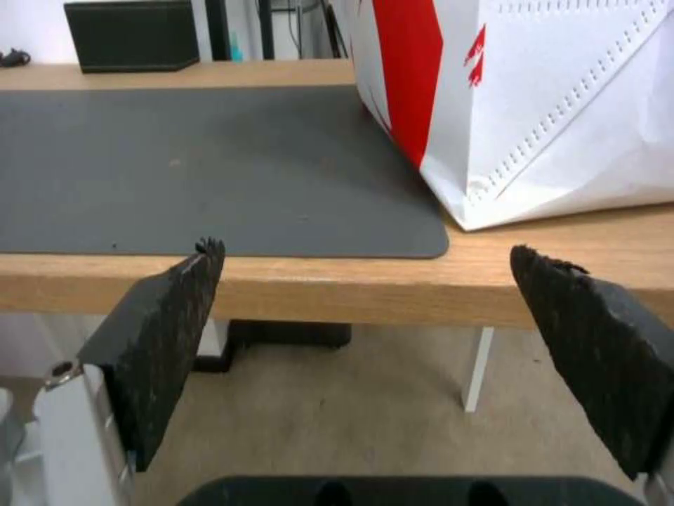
Operator: What's the spatial distance between the spot at pixel (x=195, y=223) and the spot at pixel (x=569, y=191) (centimeters)? Just the number.
Robot: 27.2
Operator: What's the depth of the spot at pixel (x=530, y=434) in this frame (centimeters)? Just the number.
Robot: 100.5
Operator: Tell which is farther away: the spot at pixel (x=569, y=191) or the spot at pixel (x=512, y=360).
Robot: spot at pixel (x=512, y=360)
